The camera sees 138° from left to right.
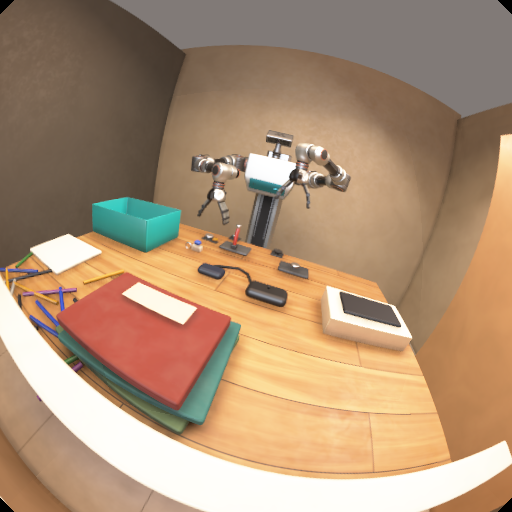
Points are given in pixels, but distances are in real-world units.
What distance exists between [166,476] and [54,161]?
74.86 inches

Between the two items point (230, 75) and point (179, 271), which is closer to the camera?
point (179, 271)

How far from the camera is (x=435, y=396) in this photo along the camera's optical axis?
30.77 inches

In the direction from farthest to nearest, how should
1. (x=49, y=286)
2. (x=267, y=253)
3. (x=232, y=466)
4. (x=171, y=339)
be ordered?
(x=267, y=253), (x=49, y=286), (x=171, y=339), (x=232, y=466)

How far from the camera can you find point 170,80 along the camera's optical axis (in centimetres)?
173.8

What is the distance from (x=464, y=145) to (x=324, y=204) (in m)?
1.784

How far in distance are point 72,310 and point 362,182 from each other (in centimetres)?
226.1

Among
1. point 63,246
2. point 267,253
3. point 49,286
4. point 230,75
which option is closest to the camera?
point 49,286

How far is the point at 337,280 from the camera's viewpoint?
0.900 metres

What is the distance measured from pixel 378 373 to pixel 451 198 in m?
2.198

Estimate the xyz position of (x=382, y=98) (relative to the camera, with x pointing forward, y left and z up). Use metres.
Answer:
(1.470, -1.292, 1.608)

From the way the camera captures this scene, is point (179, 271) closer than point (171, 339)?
No

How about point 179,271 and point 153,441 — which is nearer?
point 153,441

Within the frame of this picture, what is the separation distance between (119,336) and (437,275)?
2384 mm

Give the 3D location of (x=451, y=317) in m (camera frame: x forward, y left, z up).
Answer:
(0.946, -1.304, -0.410)

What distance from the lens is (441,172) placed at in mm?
1546

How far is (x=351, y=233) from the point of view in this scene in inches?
80.34

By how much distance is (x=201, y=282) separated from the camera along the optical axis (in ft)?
2.129

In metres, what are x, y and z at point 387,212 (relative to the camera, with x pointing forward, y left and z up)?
(1.871, -1.358, 0.449)

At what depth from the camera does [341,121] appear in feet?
5.522

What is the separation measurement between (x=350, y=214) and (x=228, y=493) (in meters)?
2.209

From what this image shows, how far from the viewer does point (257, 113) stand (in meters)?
1.839

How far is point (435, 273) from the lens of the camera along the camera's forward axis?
1591 mm
